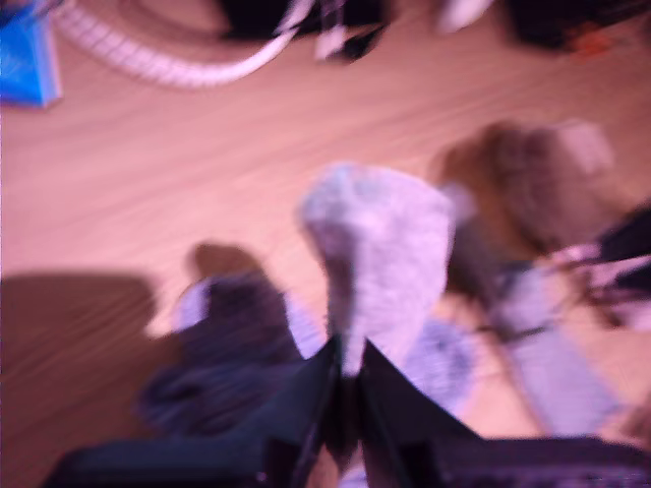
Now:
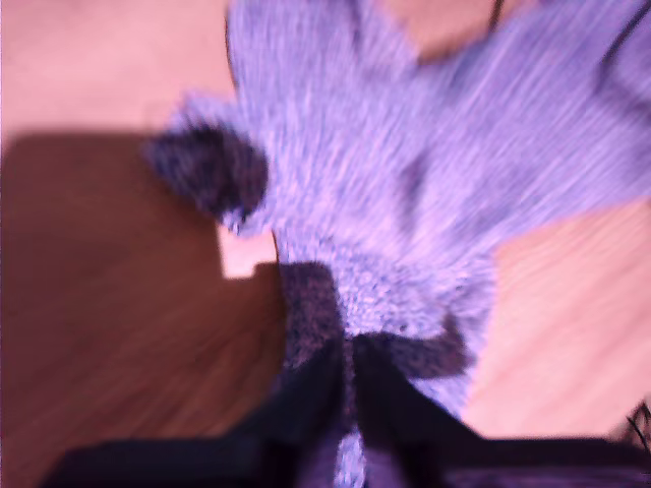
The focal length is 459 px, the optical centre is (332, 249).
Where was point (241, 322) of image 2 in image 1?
out of view
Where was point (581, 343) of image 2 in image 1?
out of view
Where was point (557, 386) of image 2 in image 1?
out of view
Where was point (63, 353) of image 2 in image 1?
out of view
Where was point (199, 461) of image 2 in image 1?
on the gripper
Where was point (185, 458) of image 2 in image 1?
on the gripper
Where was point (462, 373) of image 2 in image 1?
out of view
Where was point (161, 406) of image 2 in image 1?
out of view
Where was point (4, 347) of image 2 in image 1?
out of view
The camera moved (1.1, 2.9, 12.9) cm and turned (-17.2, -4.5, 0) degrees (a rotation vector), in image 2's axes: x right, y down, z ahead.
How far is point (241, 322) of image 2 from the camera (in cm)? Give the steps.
In image 1: out of view, so can't triangulate
Depth by eye ≈ 17.5 cm
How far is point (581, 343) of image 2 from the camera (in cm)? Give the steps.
In image 1: out of view, so can't triangulate
Depth by eye ≈ 21.6 cm
